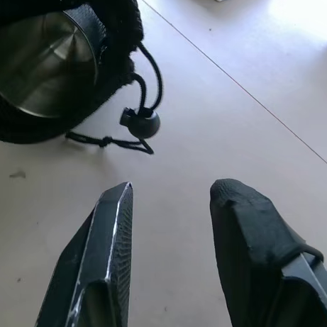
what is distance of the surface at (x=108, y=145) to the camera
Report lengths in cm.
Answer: Looks like 19 centimetres.
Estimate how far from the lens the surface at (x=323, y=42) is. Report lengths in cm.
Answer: Approximately 40 centimetres.
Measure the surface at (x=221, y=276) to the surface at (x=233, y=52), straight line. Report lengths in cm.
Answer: Straight line: 28 centimetres.
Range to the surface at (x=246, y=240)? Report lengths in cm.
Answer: That's 6 centimetres.
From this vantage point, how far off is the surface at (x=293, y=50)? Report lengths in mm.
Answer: The camera is 360 millimetres from the surface at (x=293, y=50).
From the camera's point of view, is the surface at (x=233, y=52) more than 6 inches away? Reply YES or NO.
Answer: YES
